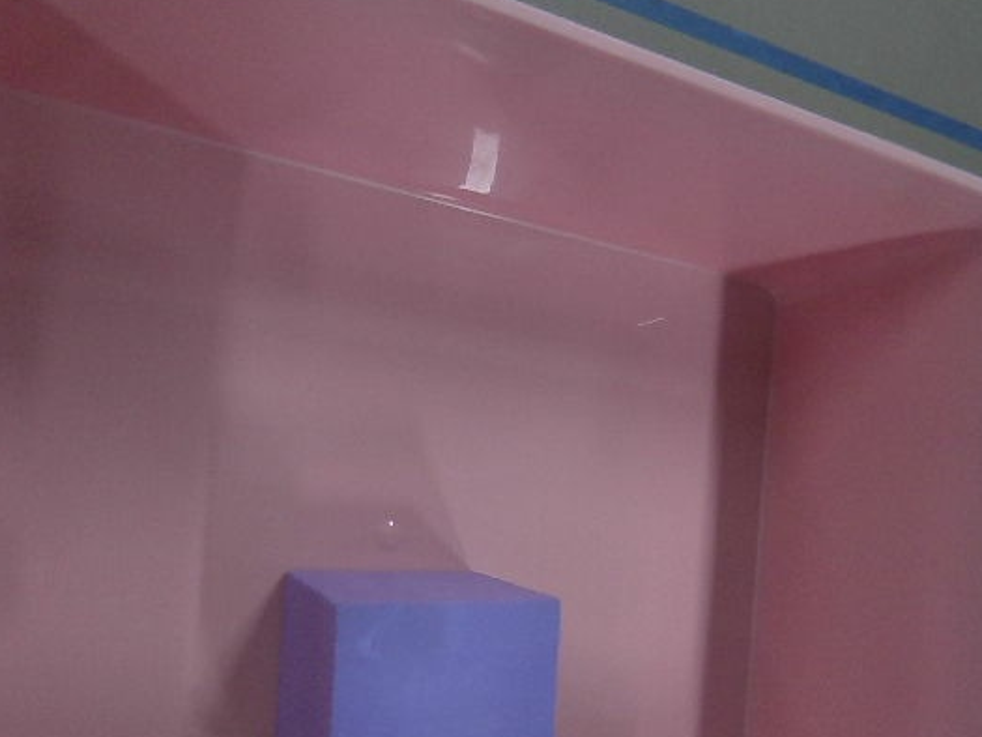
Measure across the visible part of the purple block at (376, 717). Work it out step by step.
Real size ≈ 7.8 cm
Edges: (279, 717), (554, 717)
Apparent size = 554 − 279 = 275 px
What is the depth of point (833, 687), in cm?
30.1
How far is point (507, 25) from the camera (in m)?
0.191
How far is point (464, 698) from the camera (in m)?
0.218
